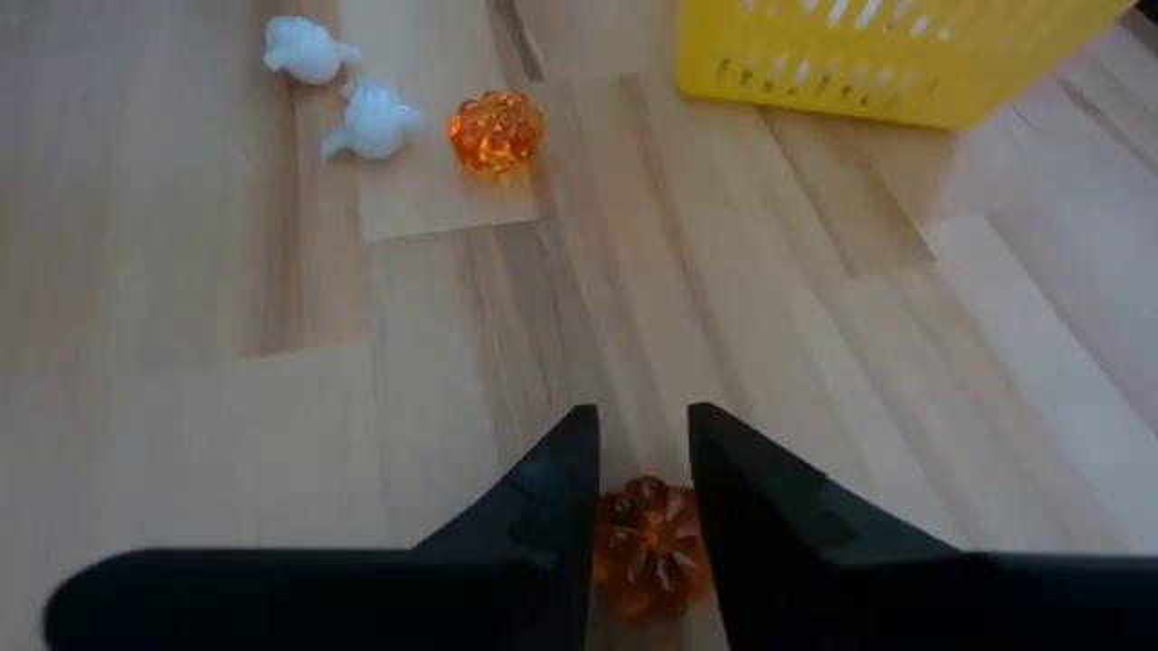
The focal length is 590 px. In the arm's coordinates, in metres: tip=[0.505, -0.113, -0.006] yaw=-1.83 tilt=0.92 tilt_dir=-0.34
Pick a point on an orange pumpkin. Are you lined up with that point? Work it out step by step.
Orange pumpkin: pixel (646, 541)
Spot straight below the gripper: (641, 427)
Offset right in the picture ≈ -0.002 m
Offset up in the picture ≈ -0.021 m
Picture right, in the arm's axes = (cos(yaw), sin(yaw)) = (cos(-1.83), sin(-1.83)) = (-0.256, -0.967)
Picture up, in the arm's axes = (-sin(yaw), cos(yaw)) = (0.967, -0.256)
Move = offset right × picture right + offset up × picture up = -0.002 × (-0.256, -0.967) + (-0.021) × (0.967, -0.256) = (-0.020, 0.007) m
Target = tip + move = (0.505, -0.113) + (-0.020, 0.007) = (0.485, -0.106) m
Distance to move = √((-0.020)² + 0.007²) = 0.021 m
Lined up (within 0.02 m)? 0.021 ≥ 0.02, so no
